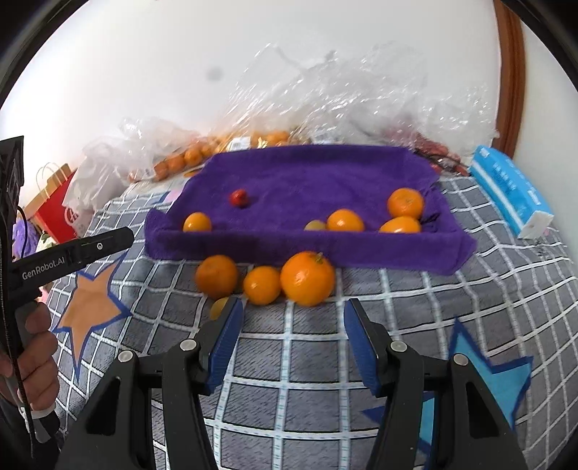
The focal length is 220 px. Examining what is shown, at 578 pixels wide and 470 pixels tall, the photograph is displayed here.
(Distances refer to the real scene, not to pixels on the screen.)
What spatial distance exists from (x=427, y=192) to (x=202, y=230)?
261 millimetres

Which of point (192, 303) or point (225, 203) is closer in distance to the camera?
point (192, 303)

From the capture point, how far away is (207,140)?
438 millimetres

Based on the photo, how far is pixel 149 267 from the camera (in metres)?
0.230

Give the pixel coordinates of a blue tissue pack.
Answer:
(509, 188)

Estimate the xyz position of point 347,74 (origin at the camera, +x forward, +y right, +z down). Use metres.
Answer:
(0.271, 0.087, -0.276)

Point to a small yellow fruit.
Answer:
[219, 307]

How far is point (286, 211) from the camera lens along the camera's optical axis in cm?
26.9

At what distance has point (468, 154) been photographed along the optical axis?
0.346 meters

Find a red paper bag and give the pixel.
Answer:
(51, 213)

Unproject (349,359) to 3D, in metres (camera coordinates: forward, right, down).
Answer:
(0.146, 0.041, 0.084)

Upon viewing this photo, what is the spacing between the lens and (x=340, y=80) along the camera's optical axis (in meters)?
0.288

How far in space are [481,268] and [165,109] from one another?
686mm

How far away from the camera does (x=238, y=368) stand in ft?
0.483

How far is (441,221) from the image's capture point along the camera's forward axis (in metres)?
0.197

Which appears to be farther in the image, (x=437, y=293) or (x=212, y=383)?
(x=437, y=293)

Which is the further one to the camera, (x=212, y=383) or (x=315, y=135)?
(x=315, y=135)

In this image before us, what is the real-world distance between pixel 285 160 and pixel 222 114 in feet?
0.601

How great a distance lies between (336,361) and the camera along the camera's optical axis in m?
0.146

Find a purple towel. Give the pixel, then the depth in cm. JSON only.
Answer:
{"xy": [307, 181], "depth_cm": 31.2}

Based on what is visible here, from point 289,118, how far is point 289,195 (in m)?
0.194
